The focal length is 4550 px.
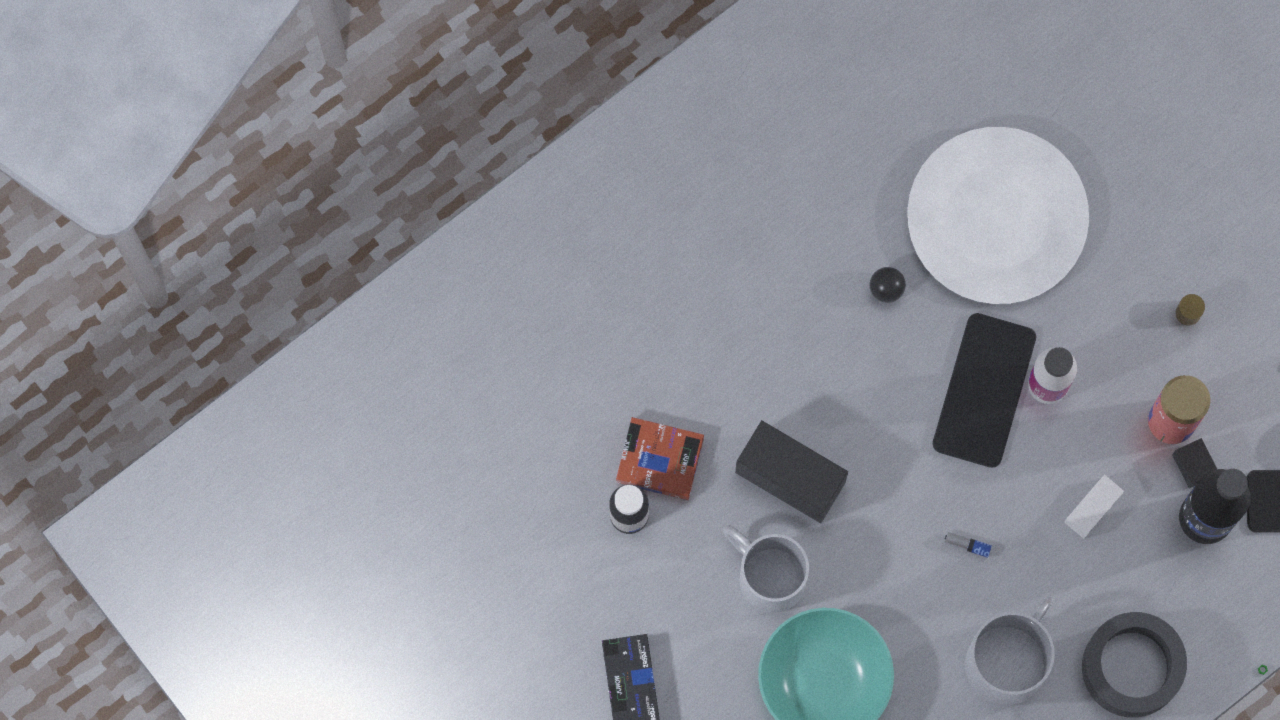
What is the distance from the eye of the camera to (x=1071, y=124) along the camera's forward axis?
5.039 metres

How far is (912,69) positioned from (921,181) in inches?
5.23

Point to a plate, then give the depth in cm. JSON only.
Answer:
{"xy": [998, 215], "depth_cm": 501.6}

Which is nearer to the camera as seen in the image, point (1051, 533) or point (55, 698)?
point (1051, 533)

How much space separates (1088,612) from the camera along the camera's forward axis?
16.196 feet

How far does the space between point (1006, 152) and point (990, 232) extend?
0.091m

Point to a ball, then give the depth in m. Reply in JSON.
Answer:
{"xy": [887, 284], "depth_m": 4.965}

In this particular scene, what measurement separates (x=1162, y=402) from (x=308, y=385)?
3.050 feet

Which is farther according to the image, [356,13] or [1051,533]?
[356,13]

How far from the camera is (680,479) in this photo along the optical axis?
493.8cm

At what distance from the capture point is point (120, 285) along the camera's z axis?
18.735ft

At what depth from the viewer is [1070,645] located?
16.174 ft

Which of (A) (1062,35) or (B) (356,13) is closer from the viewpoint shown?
(A) (1062,35)

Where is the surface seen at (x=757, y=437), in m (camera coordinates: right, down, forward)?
(0.126, 0.083, 4.892)

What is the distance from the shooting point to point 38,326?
5.701m

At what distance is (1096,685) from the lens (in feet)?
15.989

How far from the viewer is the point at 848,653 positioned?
16.154 ft

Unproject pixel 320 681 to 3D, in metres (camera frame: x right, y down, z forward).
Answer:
(-0.346, 0.348, 4.925)

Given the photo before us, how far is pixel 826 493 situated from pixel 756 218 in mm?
338
